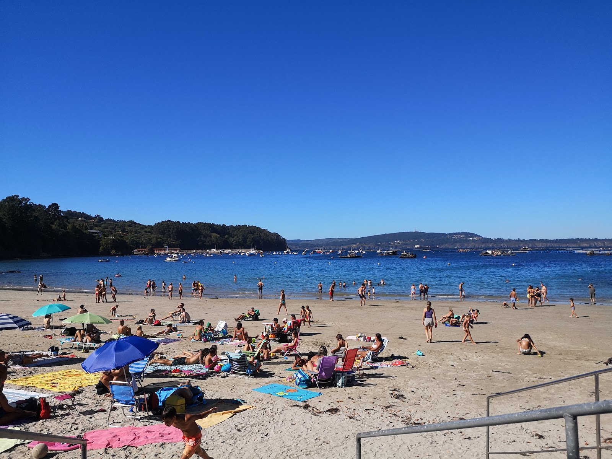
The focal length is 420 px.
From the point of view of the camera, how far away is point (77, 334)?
1473cm

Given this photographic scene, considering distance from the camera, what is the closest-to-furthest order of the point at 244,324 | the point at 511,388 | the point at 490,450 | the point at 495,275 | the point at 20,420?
the point at 490,450
the point at 20,420
the point at 511,388
the point at 244,324
the point at 495,275

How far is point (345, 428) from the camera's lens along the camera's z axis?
721 centimetres

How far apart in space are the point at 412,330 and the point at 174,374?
975cm

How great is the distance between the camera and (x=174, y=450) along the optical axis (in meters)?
6.49

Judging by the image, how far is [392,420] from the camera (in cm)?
750

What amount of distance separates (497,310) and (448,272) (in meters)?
41.5

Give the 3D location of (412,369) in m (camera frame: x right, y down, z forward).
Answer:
(2.81, 3.69, 11.04)

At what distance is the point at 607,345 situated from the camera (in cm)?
1386

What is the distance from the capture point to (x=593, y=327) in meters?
17.4

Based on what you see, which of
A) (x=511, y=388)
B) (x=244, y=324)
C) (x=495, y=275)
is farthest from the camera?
(x=495, y=275)

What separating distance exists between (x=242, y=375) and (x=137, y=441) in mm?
4076

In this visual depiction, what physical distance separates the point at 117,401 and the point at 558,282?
4671cm

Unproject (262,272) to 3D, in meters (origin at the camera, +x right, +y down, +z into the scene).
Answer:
(-6.77, 6.84, 66.00)

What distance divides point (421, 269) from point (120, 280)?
46030 millimetres

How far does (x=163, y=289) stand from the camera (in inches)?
1521

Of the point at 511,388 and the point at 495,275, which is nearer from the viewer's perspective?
the point at 511,388

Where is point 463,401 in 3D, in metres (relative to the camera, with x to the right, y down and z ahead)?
(3.21, 3.51, 8.53)

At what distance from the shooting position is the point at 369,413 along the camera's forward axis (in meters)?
7.93

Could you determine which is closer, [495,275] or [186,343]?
[186,343]

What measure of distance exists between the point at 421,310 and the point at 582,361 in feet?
38.4

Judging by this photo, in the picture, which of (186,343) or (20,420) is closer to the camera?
(20,420)

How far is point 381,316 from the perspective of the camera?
2102 cm
